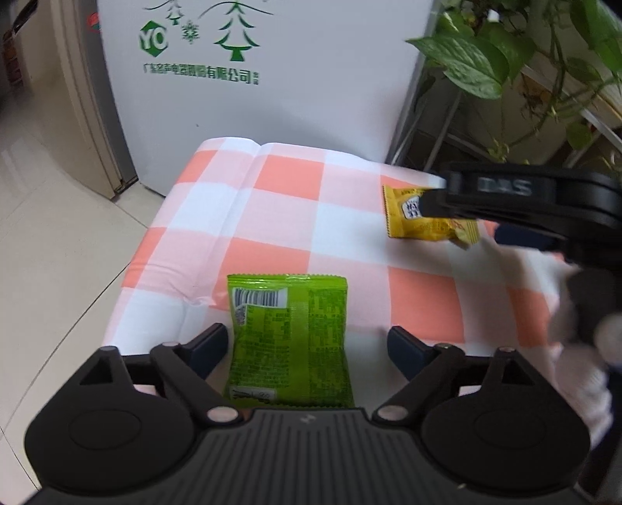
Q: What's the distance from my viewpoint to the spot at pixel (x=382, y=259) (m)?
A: 0.206 m
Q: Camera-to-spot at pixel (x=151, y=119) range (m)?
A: 0.402 m
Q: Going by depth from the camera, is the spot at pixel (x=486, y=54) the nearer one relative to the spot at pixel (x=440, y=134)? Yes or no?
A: yes
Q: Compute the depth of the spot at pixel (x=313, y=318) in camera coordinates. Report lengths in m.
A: 0.144 m
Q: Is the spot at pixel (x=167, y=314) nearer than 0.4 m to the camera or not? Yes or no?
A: yes
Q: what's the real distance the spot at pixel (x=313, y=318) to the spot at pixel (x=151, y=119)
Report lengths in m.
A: 0.461 m
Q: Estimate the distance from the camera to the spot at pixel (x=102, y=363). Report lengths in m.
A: 0.076 m
